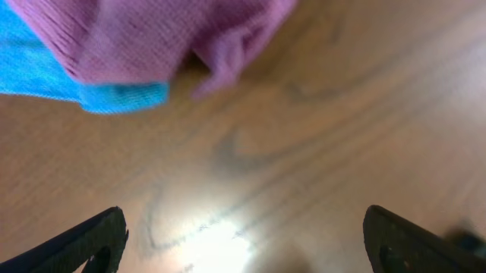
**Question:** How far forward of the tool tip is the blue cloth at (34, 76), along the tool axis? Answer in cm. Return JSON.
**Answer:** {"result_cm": 10}

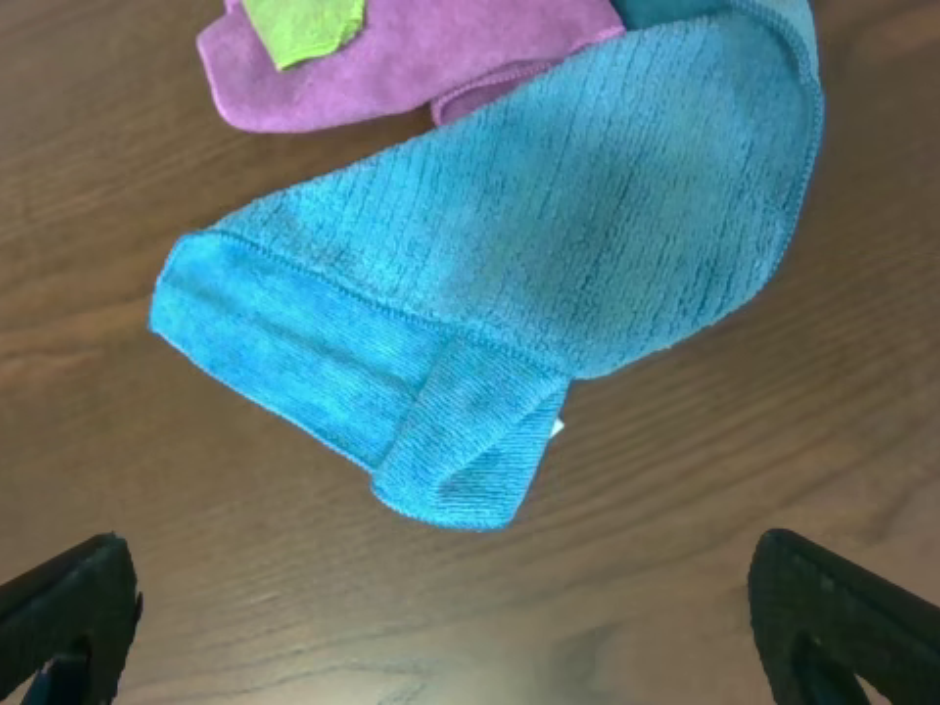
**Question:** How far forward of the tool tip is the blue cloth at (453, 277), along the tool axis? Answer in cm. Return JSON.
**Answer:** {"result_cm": 18}

